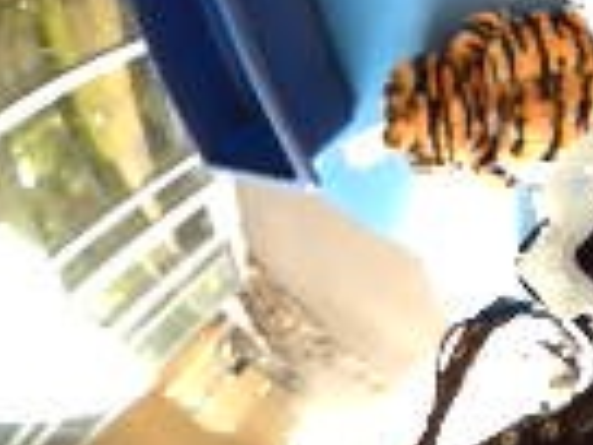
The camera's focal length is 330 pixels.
Compute the depth of the spot at pixel x=364, y=333 in camera coordinates.
a) 688.9 centimeters b) 196.6 centimeters c) 368.0 centimeters d) 1289.8 centimeters
c
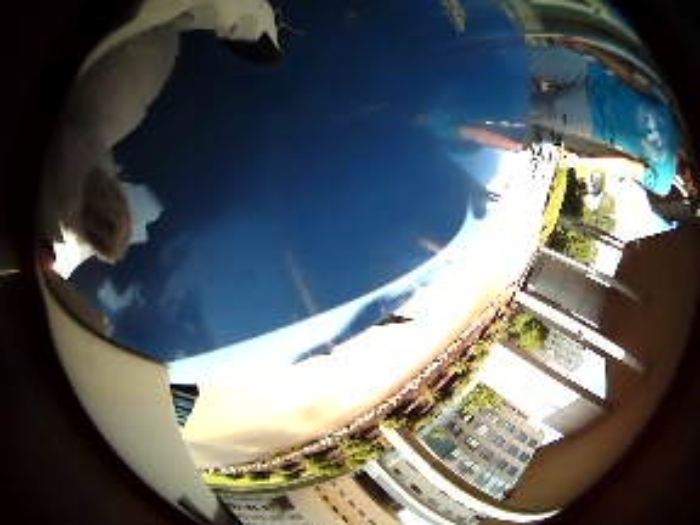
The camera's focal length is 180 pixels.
Compute the depth of the spot at pixel x=263, y=212 in camera coordinates.
a) 8.7 centimeters b) 5.2 centimeters c) 3.1 centimeters d) 14.5 centimeters
a
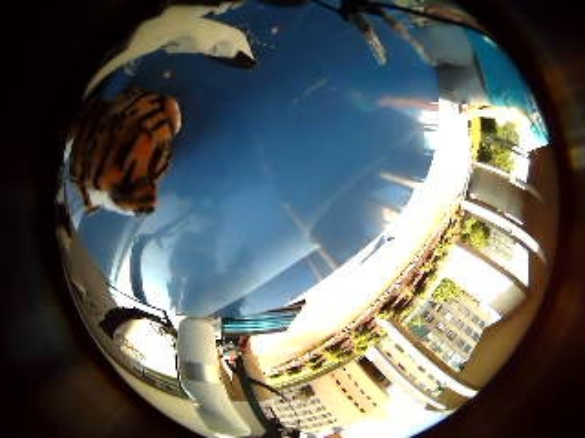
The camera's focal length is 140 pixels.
Compute the depth of the spot at pixel x=298, y=88 in camera coordinates.
a) 6.7 centimeters b) 12.1 centimeters
b
